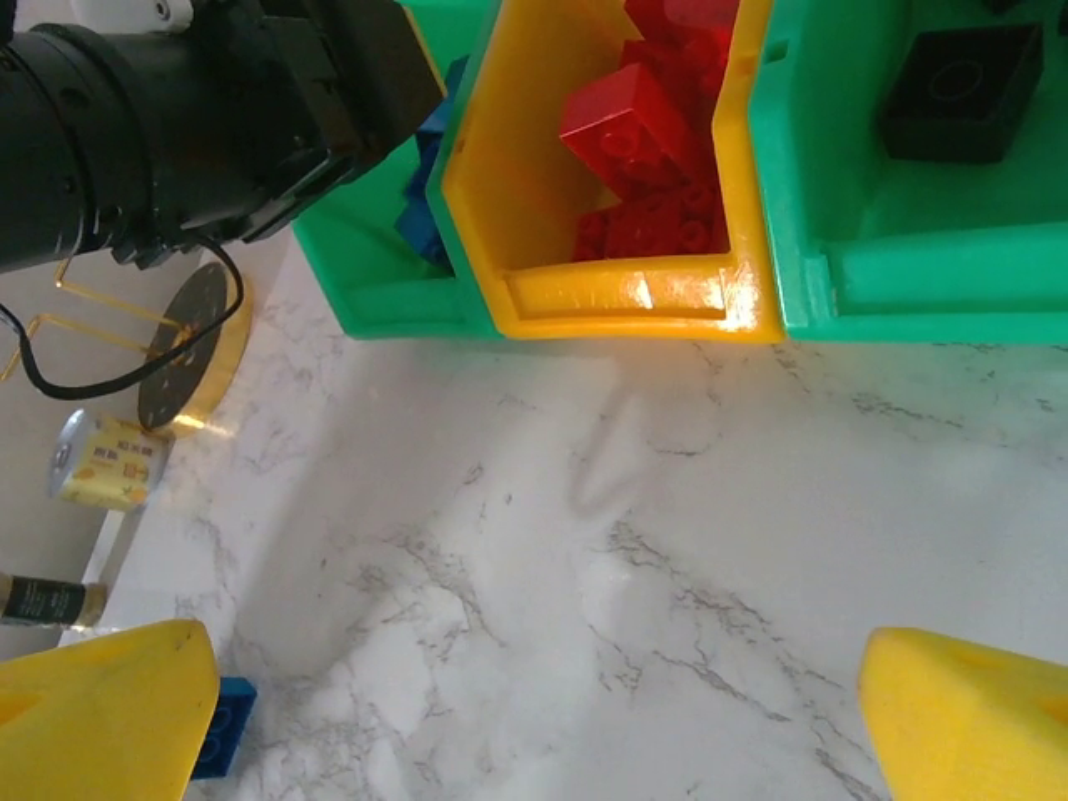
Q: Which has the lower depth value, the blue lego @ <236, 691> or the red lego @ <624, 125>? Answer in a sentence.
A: Between the red lego @ <624, 125> and the blue lego @ <236, 691>, the nearer to the camera turns out to be the red lego.
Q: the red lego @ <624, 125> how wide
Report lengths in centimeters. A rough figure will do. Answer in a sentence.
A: The red lego @ <624, 125> measures 5 centimeters across.
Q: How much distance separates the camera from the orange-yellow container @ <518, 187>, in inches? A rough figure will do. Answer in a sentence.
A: Measured from the camera, the orange-yellow container @ <518, 187> is 10 inches away.
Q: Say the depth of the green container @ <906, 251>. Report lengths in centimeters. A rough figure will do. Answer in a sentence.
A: The green container @ <906, 251> is at a depth of 16 centimeters.
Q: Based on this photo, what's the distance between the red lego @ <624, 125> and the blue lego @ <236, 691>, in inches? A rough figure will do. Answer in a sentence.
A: The direct distance between the red lego @ <624, 125> and the blue lego @ <236, 691> works out to 13 inches.
